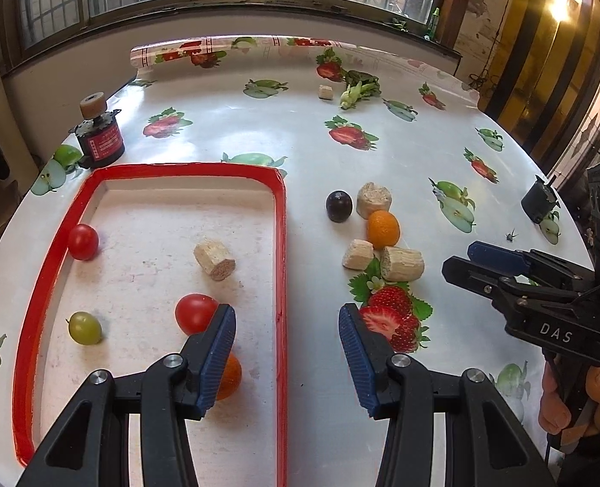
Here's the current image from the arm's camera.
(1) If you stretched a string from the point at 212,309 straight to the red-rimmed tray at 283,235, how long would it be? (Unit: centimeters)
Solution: 7.5 cm
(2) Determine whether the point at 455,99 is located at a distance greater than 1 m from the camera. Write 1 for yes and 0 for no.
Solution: 0
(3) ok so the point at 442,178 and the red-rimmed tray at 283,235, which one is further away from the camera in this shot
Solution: the point at 442,178
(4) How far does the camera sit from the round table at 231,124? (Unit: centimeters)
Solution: 33.2 cm
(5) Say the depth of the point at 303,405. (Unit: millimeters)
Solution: 157 mm
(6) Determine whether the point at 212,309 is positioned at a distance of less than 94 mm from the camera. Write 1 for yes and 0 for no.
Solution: 0
